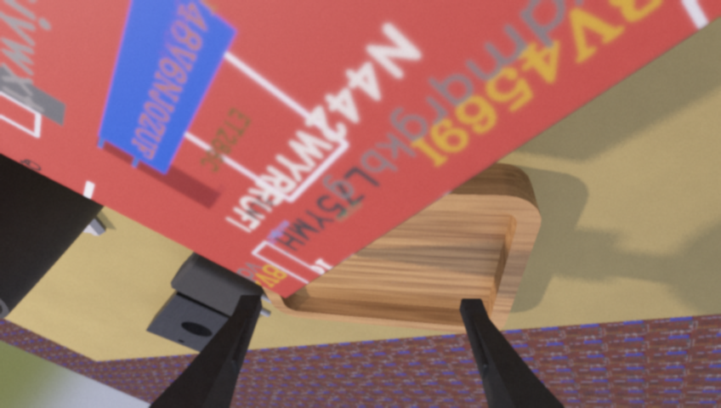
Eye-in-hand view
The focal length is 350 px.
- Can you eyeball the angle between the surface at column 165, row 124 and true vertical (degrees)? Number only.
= 90
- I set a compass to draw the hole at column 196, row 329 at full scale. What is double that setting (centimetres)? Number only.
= 2.4
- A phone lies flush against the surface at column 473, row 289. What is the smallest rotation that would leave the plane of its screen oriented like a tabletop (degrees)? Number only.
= 0
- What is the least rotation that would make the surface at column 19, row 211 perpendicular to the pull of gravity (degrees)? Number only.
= 88
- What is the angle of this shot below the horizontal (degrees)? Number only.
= 44
